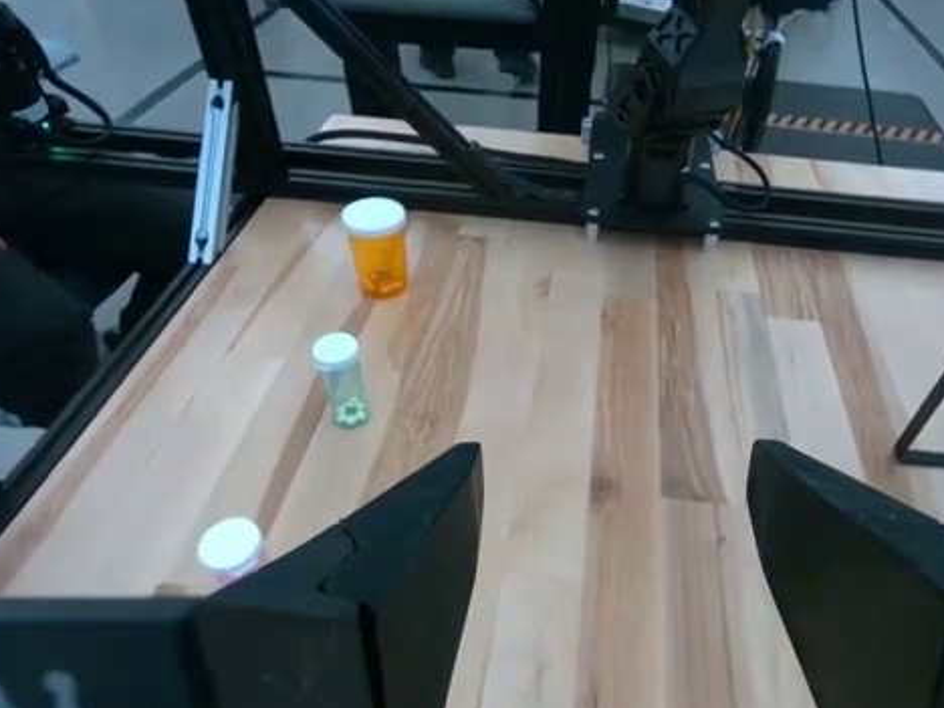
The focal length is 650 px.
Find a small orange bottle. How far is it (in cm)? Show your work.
Position in the image: (376, 220)
Edge pixels: (374, 198), (374, 297)
Apparent size = 297 - 198 = 99 px
Physical size ≈ 7.6 cm
Distance from the camera = focal length × physical size / apparent size = 650 × 7.6 / 99 = 49.9 cm
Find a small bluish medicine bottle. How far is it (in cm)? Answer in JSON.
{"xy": [335, 351], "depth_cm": 38.5}
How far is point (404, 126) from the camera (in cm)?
71.6
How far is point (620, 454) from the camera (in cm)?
41.9
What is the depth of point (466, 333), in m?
0.493
